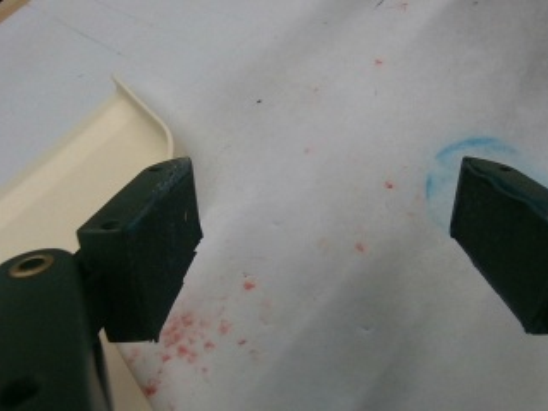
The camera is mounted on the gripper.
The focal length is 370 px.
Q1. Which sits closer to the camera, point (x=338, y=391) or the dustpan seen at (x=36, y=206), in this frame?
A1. Point (x=338, y=391) is closest.

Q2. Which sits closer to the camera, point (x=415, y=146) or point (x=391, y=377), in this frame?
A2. Point (x=391, y=377) is closest.

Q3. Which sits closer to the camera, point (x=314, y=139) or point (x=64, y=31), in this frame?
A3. Point (x=314, y=139) is closest.

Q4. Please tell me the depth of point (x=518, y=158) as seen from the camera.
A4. Around 13.5 centimetres.

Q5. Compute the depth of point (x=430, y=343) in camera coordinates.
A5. Looks like 11.6 centimetres.

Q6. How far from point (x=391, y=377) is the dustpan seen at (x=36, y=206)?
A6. I get 18.9 centimetres.

